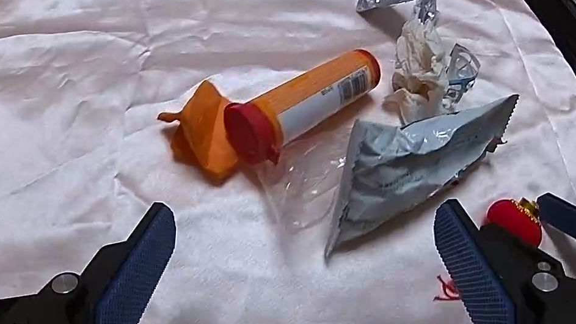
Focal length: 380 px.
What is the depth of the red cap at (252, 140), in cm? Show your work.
Actual size ≈ 3.0 cm
Edge pixels: (242, 103), (259, 163)
Size in pixels = sqrt((259 - 242)^2 + (163 - 103)^2) = 62 px
Depth = focal length * actual size / size in pixels = 380 * 3.0 / 62 = 18.4 cm
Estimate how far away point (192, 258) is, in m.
0.166
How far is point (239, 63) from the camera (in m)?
0.239
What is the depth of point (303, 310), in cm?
16.0
